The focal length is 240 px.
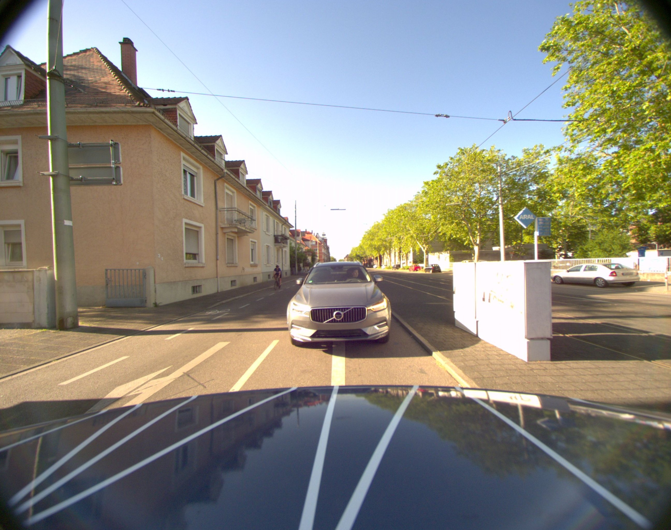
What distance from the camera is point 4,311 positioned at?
19.0 feet

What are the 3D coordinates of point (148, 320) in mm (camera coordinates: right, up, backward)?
(-6136, -1737, -7698)

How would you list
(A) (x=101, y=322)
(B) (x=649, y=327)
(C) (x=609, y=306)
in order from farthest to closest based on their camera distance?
(C) (x=609, y=306) → (A) (x=101, y=322) → (B) (x=649, y=327)

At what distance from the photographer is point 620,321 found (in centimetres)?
573

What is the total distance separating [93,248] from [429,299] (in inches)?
537

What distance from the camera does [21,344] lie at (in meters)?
5.20

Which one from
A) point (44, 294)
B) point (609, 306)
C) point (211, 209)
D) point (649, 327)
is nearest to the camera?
point (649, 327)

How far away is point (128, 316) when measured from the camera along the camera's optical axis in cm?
816

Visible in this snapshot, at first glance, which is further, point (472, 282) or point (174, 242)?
point (174, 242)

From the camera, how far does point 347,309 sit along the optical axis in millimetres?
3904

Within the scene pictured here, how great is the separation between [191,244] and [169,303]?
11.2 feet

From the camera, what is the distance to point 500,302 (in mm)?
3673

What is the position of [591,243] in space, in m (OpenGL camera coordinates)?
(25.10, 2.41, -23.24)

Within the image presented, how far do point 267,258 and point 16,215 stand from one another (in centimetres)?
1641

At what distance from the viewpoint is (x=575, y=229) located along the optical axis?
43177 mm

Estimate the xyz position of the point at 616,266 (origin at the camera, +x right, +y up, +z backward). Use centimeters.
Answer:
(1613, 7, -1360)

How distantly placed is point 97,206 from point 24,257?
11.5 feet

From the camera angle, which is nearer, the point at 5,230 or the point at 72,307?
the point at 72,307

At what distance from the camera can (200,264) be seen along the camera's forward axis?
12.5 metres

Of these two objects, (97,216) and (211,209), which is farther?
(211,209)

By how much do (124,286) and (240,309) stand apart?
4543 mm

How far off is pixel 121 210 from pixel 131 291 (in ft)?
10.4

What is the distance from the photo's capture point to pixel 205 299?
12.0 metres
